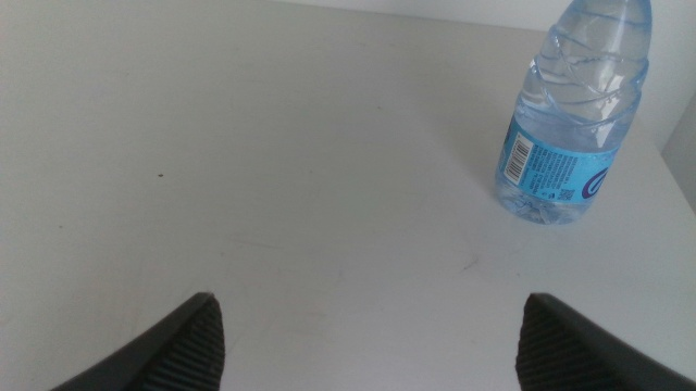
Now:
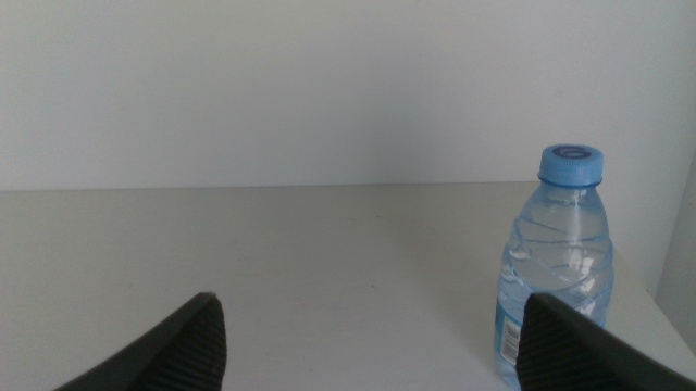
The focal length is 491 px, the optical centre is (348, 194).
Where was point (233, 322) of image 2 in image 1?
[238, 125]
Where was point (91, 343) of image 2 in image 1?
[94, 126]
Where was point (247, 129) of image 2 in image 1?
out of view
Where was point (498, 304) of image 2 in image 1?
[512, 121]
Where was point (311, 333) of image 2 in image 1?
[316, 144]
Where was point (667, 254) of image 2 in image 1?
[677, 134]
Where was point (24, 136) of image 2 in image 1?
out of view
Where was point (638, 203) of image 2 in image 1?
[663, 76]
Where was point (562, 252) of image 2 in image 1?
[596, 62]
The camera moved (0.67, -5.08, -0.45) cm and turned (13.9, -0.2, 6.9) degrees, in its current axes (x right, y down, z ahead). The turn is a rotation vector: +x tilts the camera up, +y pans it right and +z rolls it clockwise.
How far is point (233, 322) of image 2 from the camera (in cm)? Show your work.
Same point in image 1: (238, 125)
Lens distortion: small
Corrected for the turn = (238, 125) rotated by (-13.9, 0.2, -6.9) degrees = (240, 258)
Shift in y = 258 − 322 = -64 px
Pixels from centre = 258 − 194 = 64 px
Depth = (focal length × move down − pixels from centre × move ahead) ÷ shift = (491 × (-5.08) − 64 × (-0.45)) ÷ (-64) = (-2494.28 − (-28.8)) ÷ (-64) = -2465.48 ÷ (-64) = 38.5 cm
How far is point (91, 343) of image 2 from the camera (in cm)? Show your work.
Same point in image 1: (94, 126)
Lens distortion: small
Corrected for the turn = (94, 126) rotated by (-13.9, 0.2, -6.9) degrees = (96, 277)
Shift in y = 277 − 343 = -66 px
Pixels from centre = 277 − 194 = 83 px
Depth = (focal length × move down − pixels from centre × move ahead) ÷ shift = (491 × (-5.08) − 83 × (-0.45)) ÷ (-66) = (-2494.28 − (-37.35)) ÷ (-66) = -2456.93 ÷ (-66) = 37.2 cm
